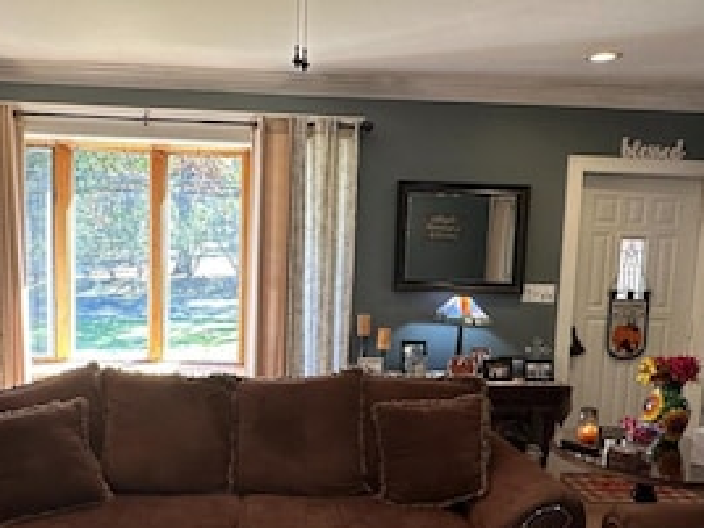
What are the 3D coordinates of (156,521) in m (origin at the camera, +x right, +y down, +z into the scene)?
(-0.68, 0.90, 2.38)

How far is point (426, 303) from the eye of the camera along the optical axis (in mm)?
4729

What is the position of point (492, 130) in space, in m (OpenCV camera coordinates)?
(0.88, -0.84, 4.75)

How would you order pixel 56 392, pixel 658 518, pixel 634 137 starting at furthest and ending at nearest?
pixel 634 137
pixel 56 392
pixel 658 518

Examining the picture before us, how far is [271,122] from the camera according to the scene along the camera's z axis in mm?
4447

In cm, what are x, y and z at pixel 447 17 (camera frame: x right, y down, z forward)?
(41, -109, 332)

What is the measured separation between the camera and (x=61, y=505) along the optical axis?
241cm

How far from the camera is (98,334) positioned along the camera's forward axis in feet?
15.2

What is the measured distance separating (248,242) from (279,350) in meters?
0.72

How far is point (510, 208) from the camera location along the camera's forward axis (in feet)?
15.5

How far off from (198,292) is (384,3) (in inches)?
92.0

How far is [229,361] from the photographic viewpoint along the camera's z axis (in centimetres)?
477

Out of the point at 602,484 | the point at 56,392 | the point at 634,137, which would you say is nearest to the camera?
the point at 56,392

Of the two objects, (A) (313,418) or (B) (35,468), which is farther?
(A) (313,418)

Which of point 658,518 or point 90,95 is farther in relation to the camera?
point 90,95

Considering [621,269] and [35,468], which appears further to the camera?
[621,269]

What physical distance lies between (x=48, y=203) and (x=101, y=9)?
169 cm

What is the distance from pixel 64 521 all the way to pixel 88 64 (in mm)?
2943

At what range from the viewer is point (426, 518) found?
8.31 feet

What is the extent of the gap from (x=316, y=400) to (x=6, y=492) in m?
1.20

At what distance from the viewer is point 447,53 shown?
3992 millimetres

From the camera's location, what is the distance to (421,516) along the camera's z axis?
101 inches

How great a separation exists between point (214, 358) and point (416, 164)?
1.86 meters
